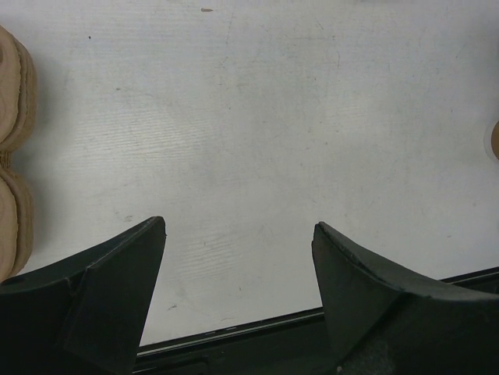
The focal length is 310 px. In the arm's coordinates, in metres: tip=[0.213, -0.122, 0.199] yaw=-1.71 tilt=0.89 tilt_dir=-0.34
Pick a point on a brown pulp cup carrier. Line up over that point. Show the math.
Brown pulp cup carrier: at (18, 73)
Where the gripper would land: (203, 202)
Offset right in the image ≈ -0.147 m
Offset up in the image ≈ 0.102 m
Image right, in the arm's axes = (cos(yaw), sin(yaw)) = (cos(-1.71), sin(-1.71)) = (-0.139, -0.990)
Image up, in the arm's axes = (-sin(yaw), cos(yaw)) = (0.990, -0.139)
Move = offset right · image right + offset up · image up = -0.147 · (-0.139, -0.990) + 0.102 · (0.990, -0.139) = (0.121, 0.131) m
New position = tip + move = (0.213, -0.122) + (0.121, 0.131) = (0.334, 0.009) m
Length of the move = √(0.121² + 0.131²) = 0.178 m
Lined up before the move (within 0.02 m)? 0.178 ≥ 0.02, so no
